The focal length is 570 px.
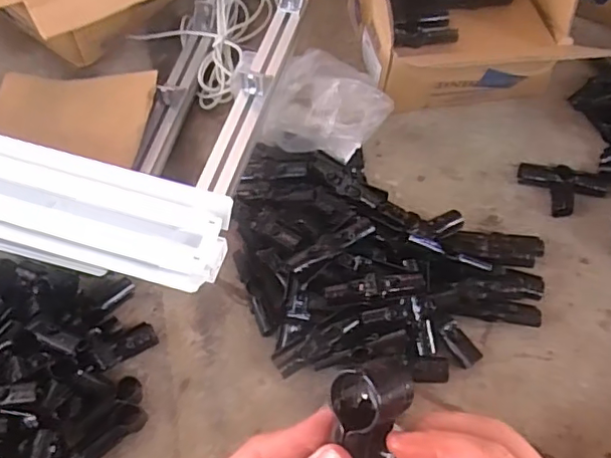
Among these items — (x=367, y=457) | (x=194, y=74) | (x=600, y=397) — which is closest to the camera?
(x=367, y=457)

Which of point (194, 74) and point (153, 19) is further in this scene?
point (153, 19)

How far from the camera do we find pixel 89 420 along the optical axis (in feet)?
2.340

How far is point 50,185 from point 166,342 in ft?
0.850

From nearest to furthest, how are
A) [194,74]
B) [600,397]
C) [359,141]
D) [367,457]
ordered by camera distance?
[367,457], [600,397], [359,141], [194,74]

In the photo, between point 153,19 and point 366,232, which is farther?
point 153,19

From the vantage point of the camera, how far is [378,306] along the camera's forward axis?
0.767 meters

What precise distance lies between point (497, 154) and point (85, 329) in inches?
28.51

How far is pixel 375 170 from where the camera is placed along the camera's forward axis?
0.954 metres

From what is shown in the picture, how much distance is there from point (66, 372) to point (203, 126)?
0.478 meters

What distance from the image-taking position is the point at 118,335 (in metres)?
0.776

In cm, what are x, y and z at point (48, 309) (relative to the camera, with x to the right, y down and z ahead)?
(-34.3, 10.8, 76.7)

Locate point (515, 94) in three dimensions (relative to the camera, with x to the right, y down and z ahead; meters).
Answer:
(0.400, -0.256, 1.097)

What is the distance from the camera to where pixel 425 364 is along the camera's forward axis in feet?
2.474

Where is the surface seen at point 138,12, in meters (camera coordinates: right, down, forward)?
(-0.326, -0.422, 1.120)

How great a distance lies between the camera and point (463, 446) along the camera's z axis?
25.6 centimetres

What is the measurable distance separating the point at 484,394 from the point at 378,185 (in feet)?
1.183

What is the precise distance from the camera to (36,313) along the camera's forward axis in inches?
29.96

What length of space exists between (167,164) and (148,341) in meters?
0.333

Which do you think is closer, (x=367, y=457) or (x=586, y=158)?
(x=367, y=457)

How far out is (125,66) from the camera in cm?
106.9

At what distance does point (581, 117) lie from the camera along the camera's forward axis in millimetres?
1053

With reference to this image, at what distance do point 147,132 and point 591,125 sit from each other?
78.0 centimetres
